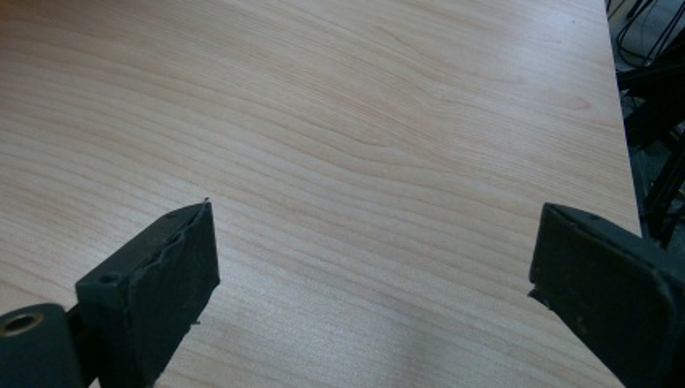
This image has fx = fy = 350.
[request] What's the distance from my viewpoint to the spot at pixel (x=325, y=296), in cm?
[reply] That's 13.0 centimetres.
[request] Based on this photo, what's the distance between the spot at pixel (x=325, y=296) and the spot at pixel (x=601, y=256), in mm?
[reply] It's about 87 millimetres.
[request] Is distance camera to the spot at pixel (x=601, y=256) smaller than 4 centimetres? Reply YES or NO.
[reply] NO.
